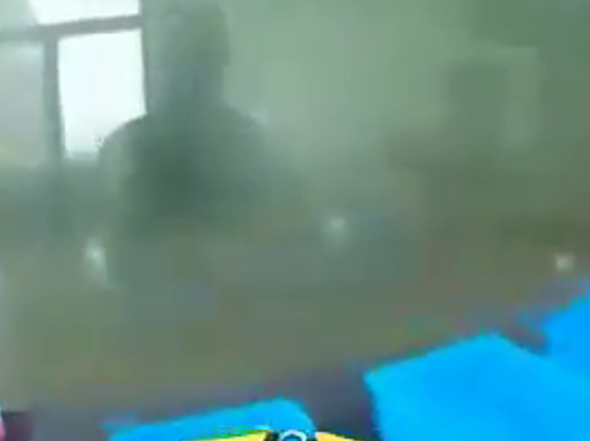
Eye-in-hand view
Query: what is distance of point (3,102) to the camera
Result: 33.8 centimeters
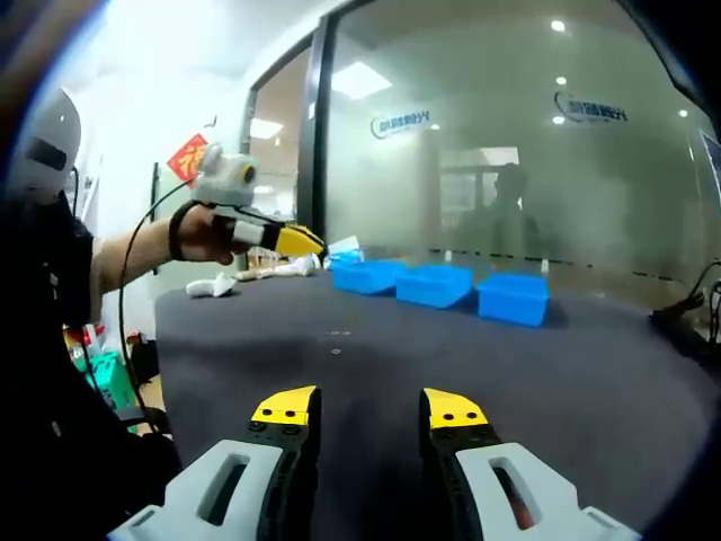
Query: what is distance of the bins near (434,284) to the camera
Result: 41.2 centimeters
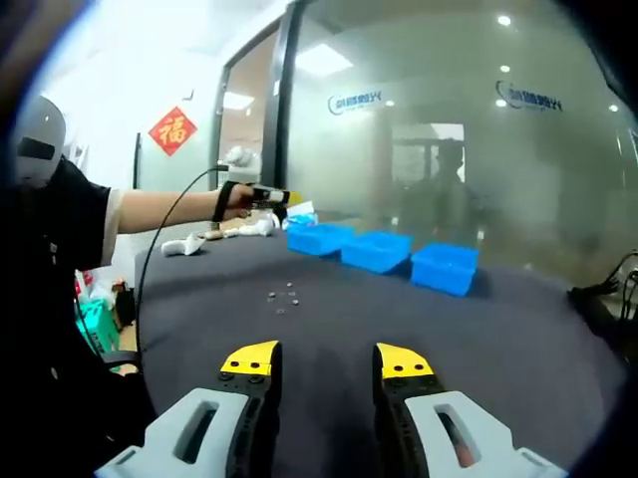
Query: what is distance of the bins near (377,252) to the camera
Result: 41.1 centimeters
